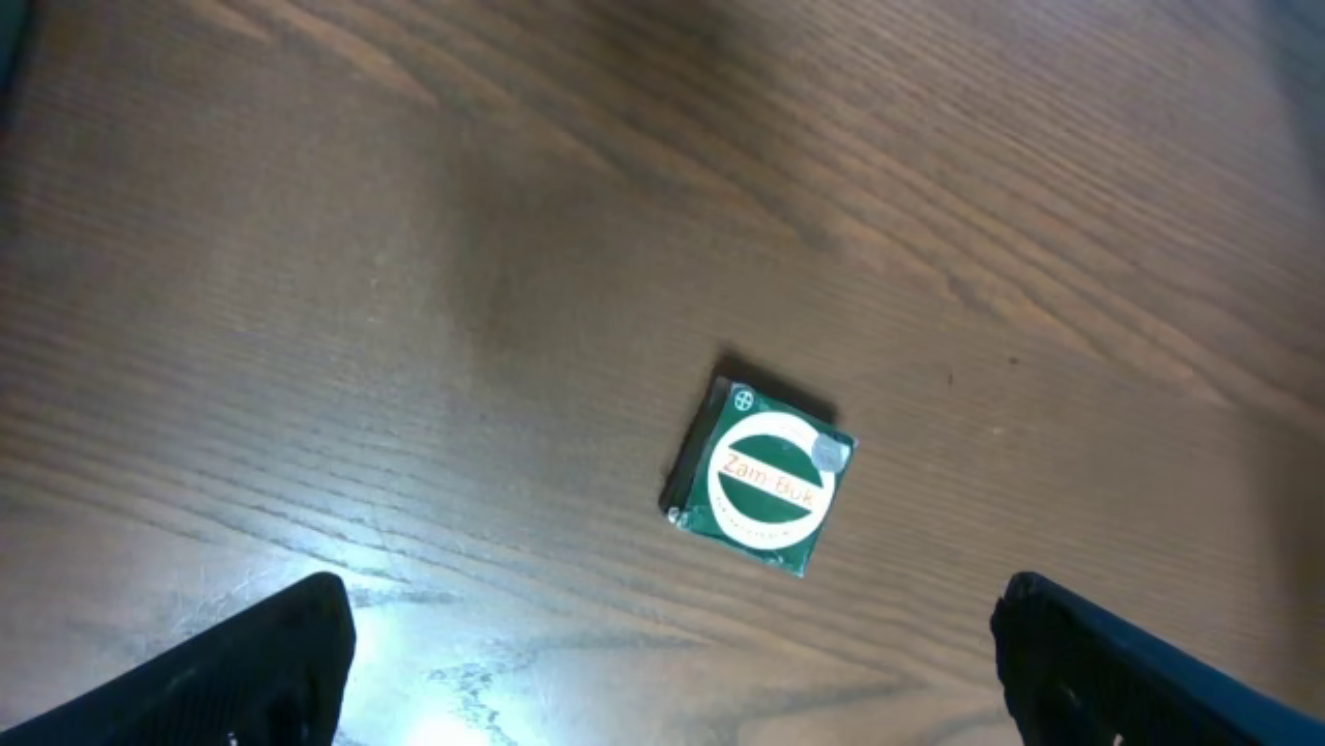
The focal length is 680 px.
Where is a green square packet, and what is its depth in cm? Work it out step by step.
Location: (767, 456)
Edge pixels: (684, 443), (831, 505)
Size in pixels = √((831 − 684)² + (505 − 443)²) = 160 px
True size ≈ 6.6 cm
Depth = focal length × true size ÷ size in pixels = 680 × 6.6 ÷ 160 = 28.1 cm
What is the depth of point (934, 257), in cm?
32.2
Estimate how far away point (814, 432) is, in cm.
27.6
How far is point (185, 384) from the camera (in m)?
0.232
